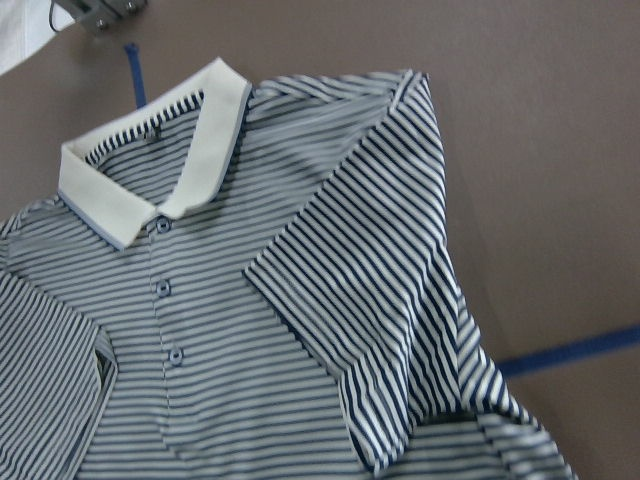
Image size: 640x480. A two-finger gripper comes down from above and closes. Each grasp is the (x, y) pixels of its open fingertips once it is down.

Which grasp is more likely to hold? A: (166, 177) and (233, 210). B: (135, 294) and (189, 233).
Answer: A

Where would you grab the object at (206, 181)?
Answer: [[175, 145], [236, 210]]

